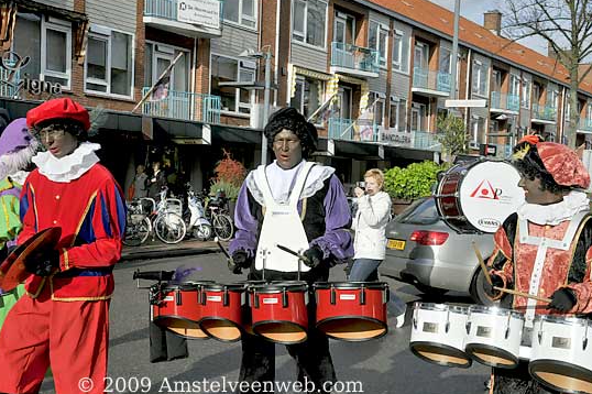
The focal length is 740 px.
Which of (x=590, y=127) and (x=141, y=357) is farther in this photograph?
(x=590, y=127)

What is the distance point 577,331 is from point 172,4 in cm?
1186

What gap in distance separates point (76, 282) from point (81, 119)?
0.81m

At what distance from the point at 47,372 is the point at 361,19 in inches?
522

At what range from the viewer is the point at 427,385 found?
5.30m

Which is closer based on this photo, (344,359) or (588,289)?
(588,289)

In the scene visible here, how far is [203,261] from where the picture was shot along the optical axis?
1250cm

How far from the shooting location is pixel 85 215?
355cm

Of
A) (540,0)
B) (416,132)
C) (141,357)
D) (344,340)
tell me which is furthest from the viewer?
(416,132)

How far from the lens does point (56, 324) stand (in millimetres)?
3502

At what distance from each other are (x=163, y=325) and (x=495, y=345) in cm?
173

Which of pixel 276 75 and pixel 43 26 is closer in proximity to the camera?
pixel 43 26

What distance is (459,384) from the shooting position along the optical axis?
5383 mm

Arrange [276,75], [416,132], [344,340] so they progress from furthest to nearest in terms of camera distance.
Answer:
[416,132]
[276,75]
[344,340]

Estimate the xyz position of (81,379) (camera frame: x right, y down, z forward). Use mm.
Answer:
(-1027, 874, 3538)

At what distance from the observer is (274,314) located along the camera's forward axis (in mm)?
3542

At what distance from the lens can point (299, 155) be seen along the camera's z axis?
159 inches

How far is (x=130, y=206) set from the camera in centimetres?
1438

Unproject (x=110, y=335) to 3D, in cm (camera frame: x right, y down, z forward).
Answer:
(-166, 124, 660)

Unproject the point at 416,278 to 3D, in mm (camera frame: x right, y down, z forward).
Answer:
(1382, 940, 8429)

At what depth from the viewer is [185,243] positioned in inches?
577

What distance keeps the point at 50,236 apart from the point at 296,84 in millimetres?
14734

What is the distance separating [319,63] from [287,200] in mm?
14751
